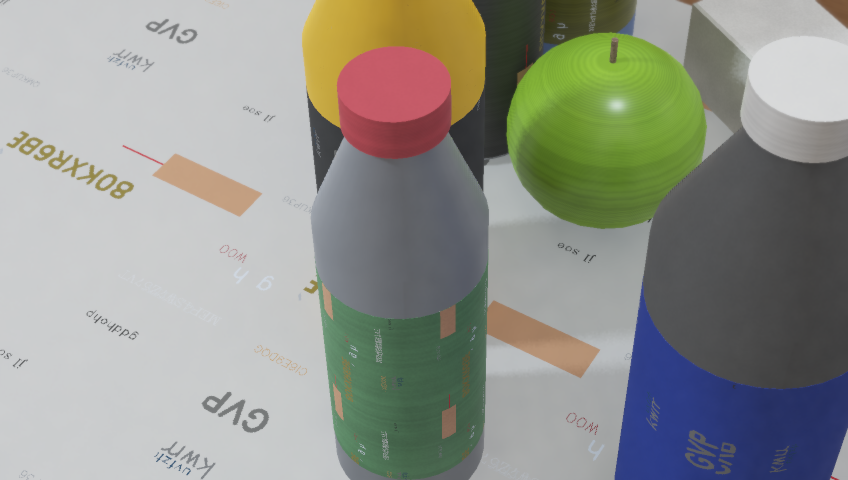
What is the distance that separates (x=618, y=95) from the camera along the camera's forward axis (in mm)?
515

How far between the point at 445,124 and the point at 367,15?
6.0 cm

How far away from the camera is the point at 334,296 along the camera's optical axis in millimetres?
414

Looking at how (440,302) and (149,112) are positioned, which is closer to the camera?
(440,302)

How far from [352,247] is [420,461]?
9.8cm

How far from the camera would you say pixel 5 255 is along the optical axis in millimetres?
560

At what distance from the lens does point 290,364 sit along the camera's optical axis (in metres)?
0.521

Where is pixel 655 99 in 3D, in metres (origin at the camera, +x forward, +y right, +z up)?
(0.518, 0.083, 0.051)

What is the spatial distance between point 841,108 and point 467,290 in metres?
0.127

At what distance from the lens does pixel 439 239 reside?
39.4 centimetres

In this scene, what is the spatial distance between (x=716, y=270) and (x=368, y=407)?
0.133 meters

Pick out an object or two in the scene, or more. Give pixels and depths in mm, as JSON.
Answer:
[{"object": "bottle", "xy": [402, 276], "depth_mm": 396}]

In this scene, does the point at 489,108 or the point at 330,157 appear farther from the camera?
the point at 489,108

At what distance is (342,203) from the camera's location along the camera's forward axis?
0.394 metres

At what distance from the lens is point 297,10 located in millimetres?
659

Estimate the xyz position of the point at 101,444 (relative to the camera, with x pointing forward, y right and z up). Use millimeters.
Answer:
(499, -112, -71)

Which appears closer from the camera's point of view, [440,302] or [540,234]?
[440,302]

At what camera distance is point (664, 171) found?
0.522 m
